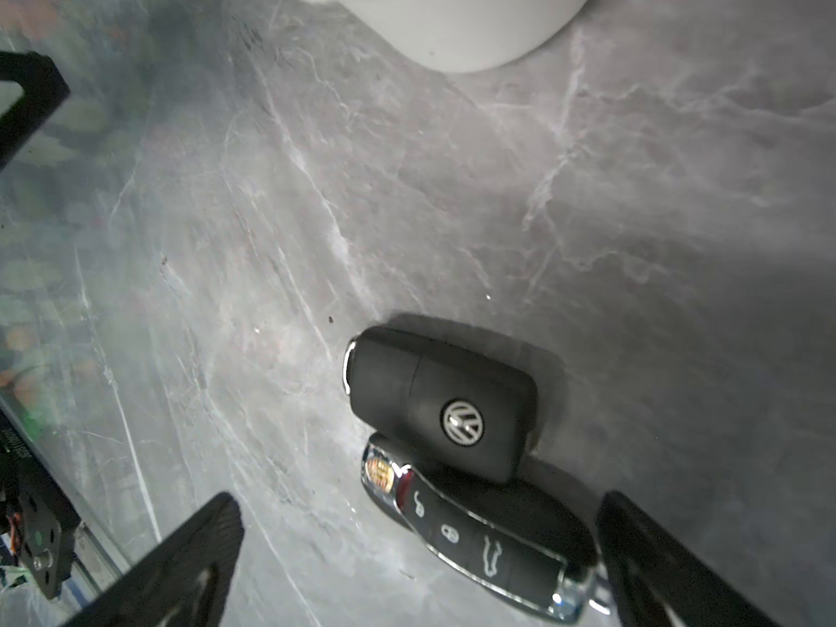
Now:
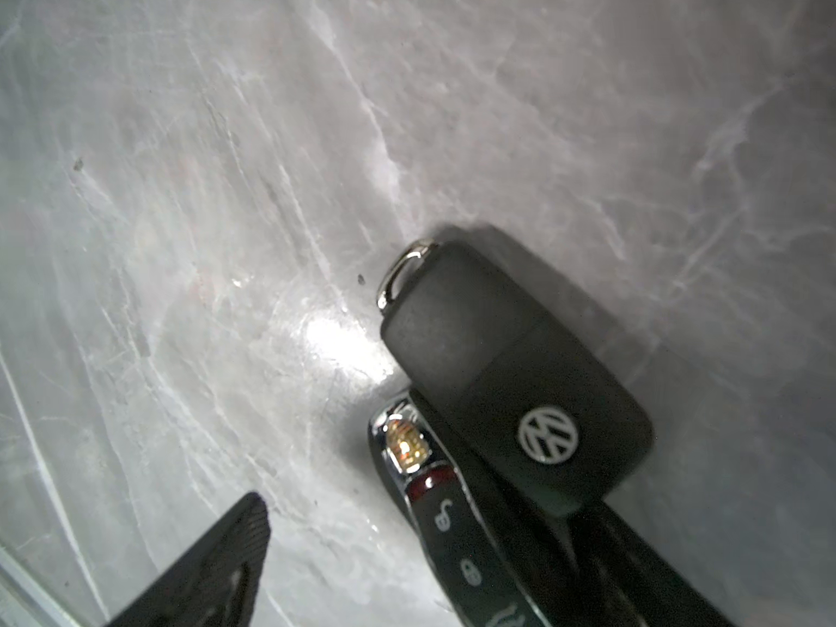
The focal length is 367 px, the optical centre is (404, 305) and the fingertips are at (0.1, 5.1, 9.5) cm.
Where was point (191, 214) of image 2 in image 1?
[229, 286]
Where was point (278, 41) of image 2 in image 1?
[273, 170]
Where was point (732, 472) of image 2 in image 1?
[590, 444]
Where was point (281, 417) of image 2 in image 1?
[288, 425]
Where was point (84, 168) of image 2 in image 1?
[167, 262]
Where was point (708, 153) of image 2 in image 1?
[530, 209]
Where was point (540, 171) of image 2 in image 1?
[430, 233]
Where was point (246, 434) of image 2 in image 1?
[266, 442]
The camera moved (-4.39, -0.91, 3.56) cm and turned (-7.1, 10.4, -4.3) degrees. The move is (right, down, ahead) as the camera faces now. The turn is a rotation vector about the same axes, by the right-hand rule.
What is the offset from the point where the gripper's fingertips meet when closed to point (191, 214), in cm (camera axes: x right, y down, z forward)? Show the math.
Same point in image 1: (229, 286)
Lens distortion: small
Without the rotation = (229, 286) rotated by (7.1, -10.4, 4.3) degrees = (138, 217)
Shift in x = 138 - 191 = -53 px
Pixels from centre = 138 - 404 = -266 px
Depth = (focal length × move right - pixels from centre × move ahead) / shift = (367 × (-4.39) - (-266) × 3.56) / (-53) = (-1611.13 - (-946.96)) / (-53) = -664.17 / (-53) = 12.5 cm
Right of the camera ≈ -7.3 cm
Down from the camera ≈ -2.9 cm
Offset = (right, down, depth) - fingertips = (-7.3, -2.9, 12.5) - (0.1, 5.1, 9.5) = (-7.4, -8.0, 3.0) cm
Between the fingers? no
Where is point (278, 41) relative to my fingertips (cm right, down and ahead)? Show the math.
Same point in image 1: (273, 170)
Lens distortion: small
Without the rotation = (273, 170) rotated by (7.1, -10.4, 4.3) degrees = (195, 87)
Shift in x = 195 - 278 = -83 px
Pixels from centre = 195 - 404 = -209 px
Depth = (focal length × move right - pixels from centre × move ahead) / shift = (367 × (-4.39) - (-209) × 3.56) / (-83) = (-1611.13 - (-744.04)) / (-83) = -867.09 / (-83) = 10.4 cm
Right of the camera ≈ -3.6 cm
Down from the camera ≈ -7.0 cm
Offset = (right, down, depth) - fingertips = (-3.6, -7.0, 10.4) - (0.1, 5.1, 9.5) = (-3.7, -12.1, 0.9) cm
Between the fingers? no
